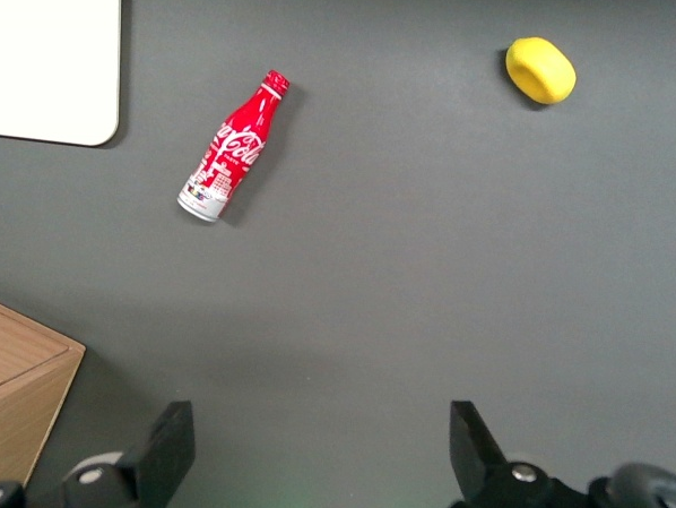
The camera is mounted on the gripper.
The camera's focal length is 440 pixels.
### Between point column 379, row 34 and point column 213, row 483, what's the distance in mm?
632 mm

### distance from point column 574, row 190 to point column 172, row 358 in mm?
562 mm

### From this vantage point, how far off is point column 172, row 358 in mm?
582 mm

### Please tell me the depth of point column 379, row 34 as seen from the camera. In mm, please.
517 mm

